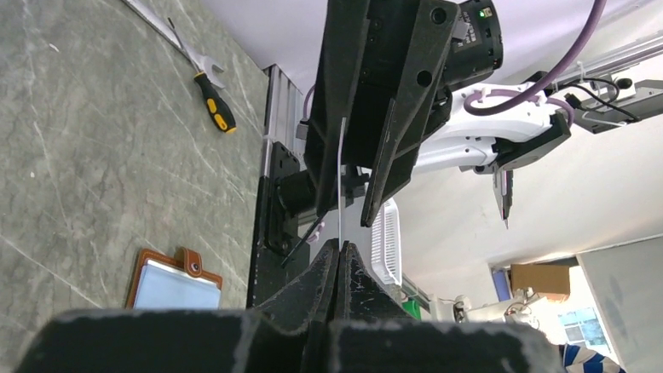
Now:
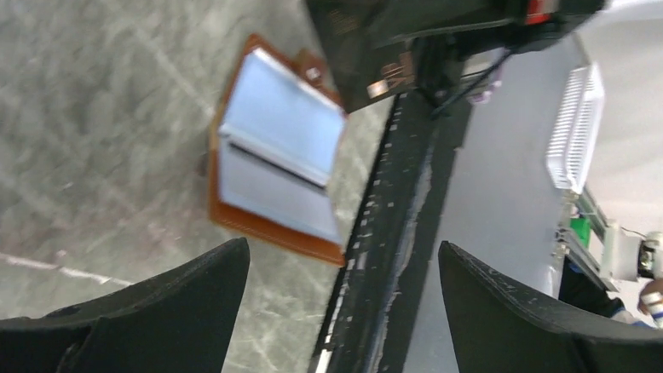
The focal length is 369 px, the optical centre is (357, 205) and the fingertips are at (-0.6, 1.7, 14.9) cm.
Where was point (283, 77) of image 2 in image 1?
[172, 274]
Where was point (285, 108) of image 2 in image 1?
[176, 298]
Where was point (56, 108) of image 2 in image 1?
out of view
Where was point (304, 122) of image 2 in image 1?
[192, 302]
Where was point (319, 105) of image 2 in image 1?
[200, 286]
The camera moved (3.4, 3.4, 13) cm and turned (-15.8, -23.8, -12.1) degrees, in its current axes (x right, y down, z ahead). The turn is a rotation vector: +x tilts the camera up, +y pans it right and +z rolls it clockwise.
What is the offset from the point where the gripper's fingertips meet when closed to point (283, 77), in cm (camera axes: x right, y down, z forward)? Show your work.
Match in image 1: (172, 274)
Lens distortion: small
Corrected for the turn = (172, 274) rotated by (15.8, 23.8, 12.1) degrees = (340, 148)
Shift in y = 148 - 77 = 71 px
Pixels from centre = 148 - 205 = -57 px
Depth = (focal length * move down - pixels from centre * move ahead) / shift = (369 * 3.4 - (-57) * 13) / 71 = (1254.6 - (-741)) / 71 = 1995.6 / 71 = 28.1 cm
Right of the camera = (x - centre x) * depth / focal length = (283 - 357) * 28.1 / 369 = -5.6 cm
Down from the camera = (y - centre y) * depth / focal length = (77 - 205) * 28.1 / 369 = -9.7 cm
From the fingertips = (right, down, depth) - fingertips = (-5.6, -9.7, 28.1) - (-0.6, 1.7, 14.9) = (-5.0, -11.4, 13.2) cm
Is that point where the fingertips would close? no
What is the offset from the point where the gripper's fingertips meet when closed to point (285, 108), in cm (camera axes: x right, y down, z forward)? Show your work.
Match in image 1: (176, 298)
Lens distortion: small
Corrected for the turn = (176, 298) rotated by (15.8, 23.8, 12.1) degrees = (340, 170)
Shift in y = 170 - 108 = 62 px
Pixels from centre = 170 - 205 = -35 px
Depth = (focal length * move down - pixels from centre * move ahead) / shift = (369 * 3.4 - (-35) * 13) / 62 = (1254.6 - (-455)) / 62 = 1709.6 / 62 = 27.6 cm
Right of the camera = (x - centre x) * depth / focal length = (285 - 357) * 27.6 / 369 = -5.4 cm
Down from the camera = (y - centre y) * depth / focal length = (108 - 205) * 27.6 / 369 = -7.3 cm
From the fingertips = (right, down, depth) - fingertips = (-5.4, -7.3, 27.6) - (-0.6, 1.7, 14.9) = (-4.8, -9.0, 12.7) cm
Is that point where the fingertips would close? no
